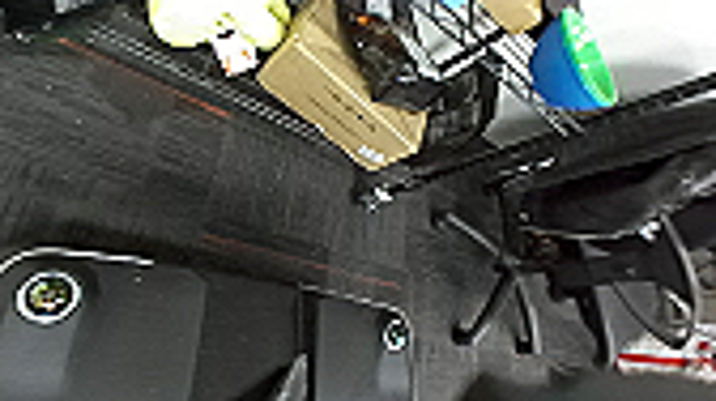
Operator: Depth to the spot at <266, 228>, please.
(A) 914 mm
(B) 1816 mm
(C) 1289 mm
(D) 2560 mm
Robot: (A) 914 mm
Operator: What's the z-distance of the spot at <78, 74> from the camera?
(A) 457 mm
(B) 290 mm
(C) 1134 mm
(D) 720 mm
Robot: (D) 720 mm
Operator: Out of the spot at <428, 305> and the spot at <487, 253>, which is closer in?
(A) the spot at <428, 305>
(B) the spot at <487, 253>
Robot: (A) the spot at <428, 305>
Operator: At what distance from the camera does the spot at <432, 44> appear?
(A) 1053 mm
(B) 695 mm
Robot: (A) 1053 mm
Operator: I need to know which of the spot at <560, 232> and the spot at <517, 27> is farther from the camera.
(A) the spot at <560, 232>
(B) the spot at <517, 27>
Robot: (A) the spot at <560, 232>
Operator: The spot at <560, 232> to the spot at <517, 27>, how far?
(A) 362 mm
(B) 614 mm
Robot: (B) 614 mm
